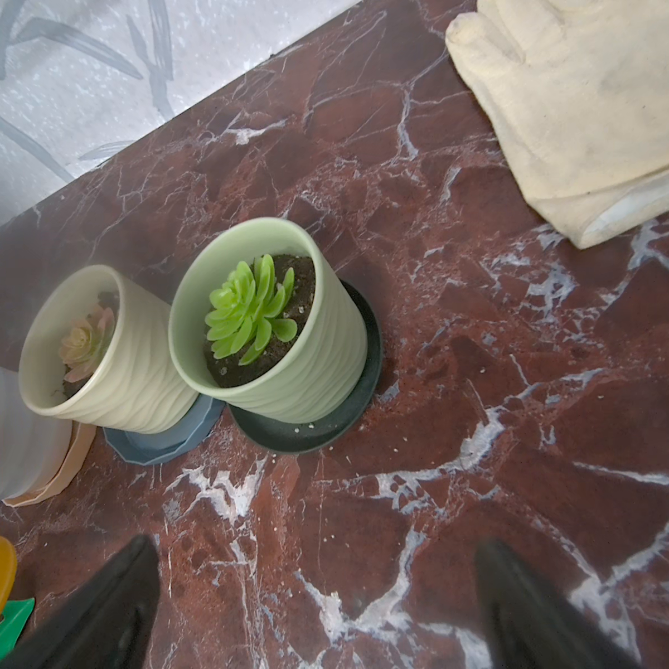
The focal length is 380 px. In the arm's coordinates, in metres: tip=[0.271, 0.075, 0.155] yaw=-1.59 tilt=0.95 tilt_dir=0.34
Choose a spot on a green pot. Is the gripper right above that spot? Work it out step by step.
Green pot: at (314, 372)
Spot straight below the gripper: (429, 528)
Offset right in the picture ≈ -0.040 m
Offset up in the picture ≈ 0.073 m
Picture right, in the arm's axes = (cos(yaw), sin(yaw)) = (cos(-1.59), sin(-1.59)) = (-0.019, -1.000)
Picture up, in the arm's axes = (-sin(yaw), cos(yaw)) = (1.000, -0.019)
Move = offset right × picture right + offset up × picture up = -0.040 × (-0.019, -1.000) + 0.073 × (1.000, -0.019) = (0.074, 0.039) m
New position = tip + move = (0.271, 0.075) + (0.074, 0.039) = (0.345, 0.114) m
Length of the move = √(0.074² + 0.039²) = 0.084 m
Lined up (within 0.02 m)? 0.084 ≥ 0.02, so no
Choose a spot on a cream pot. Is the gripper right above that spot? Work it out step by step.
Cream pot: at (139, 383)
Spot straight below the gripper: (429, 528)
Offset right in the picture ≈ -0.172 m
Offset up in the picture ≈ 0.082 m
Picture right, in the arm's axes = (cos(yaw), sin(yaw)) = (cos(-1.59), sin(-1.59)) = (-0.019, -1.000)
Picture up, in the arm's axes = (-sin(yaw), cos(yaw)) = (1.000, -0.019)
Move = offset right × picture right + offset up × picture up = -0.172 × (-0.019, -1.000) + 0.082 × (1.000, -0.019) = (0.085, 0.170) m
New position = tip + move = (0.271, 0.075) + (0.085, 0.170) = (0.356, 0.245) m
Length of the move = √(0.085² + 0.170²) = 0.190 m
Lined up (within 0.02 m)? 0.190 ≥ 0.02, so no
